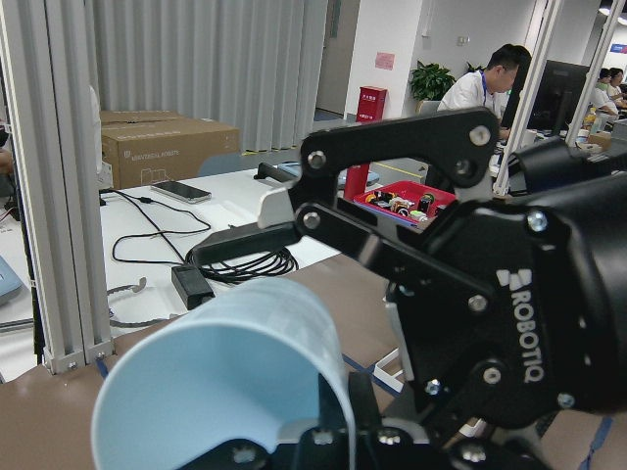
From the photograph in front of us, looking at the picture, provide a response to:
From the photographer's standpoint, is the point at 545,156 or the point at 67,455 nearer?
the point at 545,156

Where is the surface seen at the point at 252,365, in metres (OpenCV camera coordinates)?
(-0.027, 0.055, 0.193)

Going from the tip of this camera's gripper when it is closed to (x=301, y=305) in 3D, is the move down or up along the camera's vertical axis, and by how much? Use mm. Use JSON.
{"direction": "up", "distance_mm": 32}

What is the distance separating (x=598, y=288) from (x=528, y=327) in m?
0.026

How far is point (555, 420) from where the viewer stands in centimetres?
53.0

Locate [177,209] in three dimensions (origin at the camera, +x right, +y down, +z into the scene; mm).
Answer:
(-349, -71, 1151)

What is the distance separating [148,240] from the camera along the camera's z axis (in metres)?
0.980

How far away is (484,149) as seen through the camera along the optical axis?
0.134 metres

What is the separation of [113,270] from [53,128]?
1.660ft

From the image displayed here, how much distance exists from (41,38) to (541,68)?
3.834ft

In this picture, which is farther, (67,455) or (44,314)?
(44,314)

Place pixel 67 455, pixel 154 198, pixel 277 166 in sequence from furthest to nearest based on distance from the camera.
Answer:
1. pixel 277 166
2. pixel 154 198
3. pixel 67 455

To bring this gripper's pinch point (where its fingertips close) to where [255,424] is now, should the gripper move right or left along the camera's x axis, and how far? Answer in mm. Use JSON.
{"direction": "left", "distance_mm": 37}

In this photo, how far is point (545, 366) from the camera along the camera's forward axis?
0.464 ft

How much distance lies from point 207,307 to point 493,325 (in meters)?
0.095

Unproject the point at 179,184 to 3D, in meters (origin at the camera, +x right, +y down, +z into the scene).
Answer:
(-0.386, -0.148, 1.288)

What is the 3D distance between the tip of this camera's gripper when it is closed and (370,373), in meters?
0.428

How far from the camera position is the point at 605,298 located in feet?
0.389

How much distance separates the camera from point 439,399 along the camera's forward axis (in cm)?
15.0

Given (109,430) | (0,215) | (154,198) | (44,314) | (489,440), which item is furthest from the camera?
(154,198)

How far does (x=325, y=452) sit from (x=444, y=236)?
0.238 feet

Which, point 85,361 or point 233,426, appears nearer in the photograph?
point 233,426

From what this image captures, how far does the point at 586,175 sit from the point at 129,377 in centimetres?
18.5

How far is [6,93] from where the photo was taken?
0.382 metres

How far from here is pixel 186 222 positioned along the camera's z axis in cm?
108.4

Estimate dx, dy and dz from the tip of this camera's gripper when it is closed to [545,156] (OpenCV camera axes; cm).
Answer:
(8.3, -9.1, 3.0)

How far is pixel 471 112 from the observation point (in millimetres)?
131
